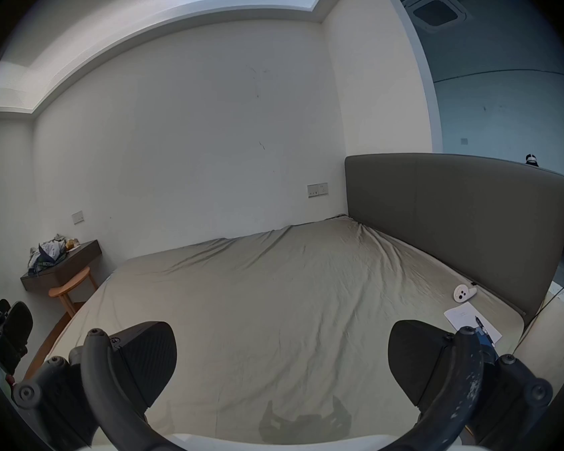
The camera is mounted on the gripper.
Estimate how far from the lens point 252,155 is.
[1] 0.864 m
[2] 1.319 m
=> [2]
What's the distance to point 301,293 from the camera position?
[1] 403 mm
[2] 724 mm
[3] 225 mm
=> [2]
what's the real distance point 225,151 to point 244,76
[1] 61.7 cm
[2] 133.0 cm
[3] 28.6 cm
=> [1]
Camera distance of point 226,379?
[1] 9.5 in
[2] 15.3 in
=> [2]
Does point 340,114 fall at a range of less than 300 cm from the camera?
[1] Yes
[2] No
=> [1]
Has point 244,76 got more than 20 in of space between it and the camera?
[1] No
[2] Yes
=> [2]
